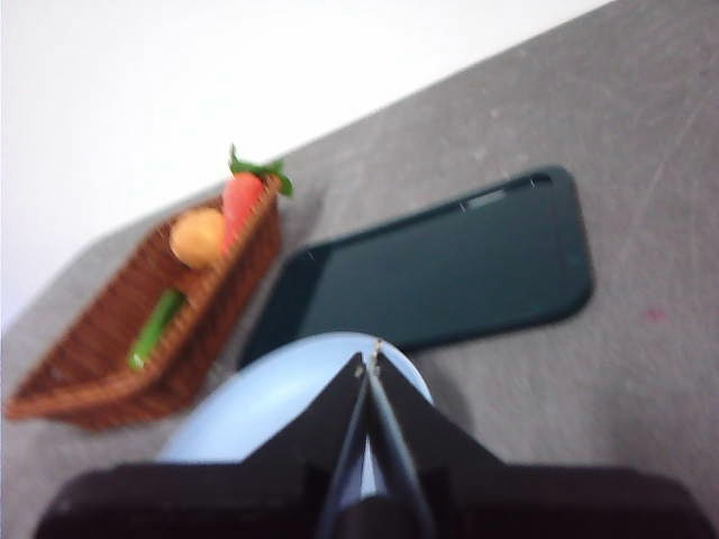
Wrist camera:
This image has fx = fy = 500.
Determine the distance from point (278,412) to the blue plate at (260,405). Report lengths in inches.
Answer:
approximately 0.6in
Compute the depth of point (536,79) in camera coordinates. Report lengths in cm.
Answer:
approximately 55.9cm
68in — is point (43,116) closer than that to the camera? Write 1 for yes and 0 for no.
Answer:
1
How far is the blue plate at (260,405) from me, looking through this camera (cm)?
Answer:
approximately 34.8cm
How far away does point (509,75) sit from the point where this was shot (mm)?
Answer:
approximately 605mm
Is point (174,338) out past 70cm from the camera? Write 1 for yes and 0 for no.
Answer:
0
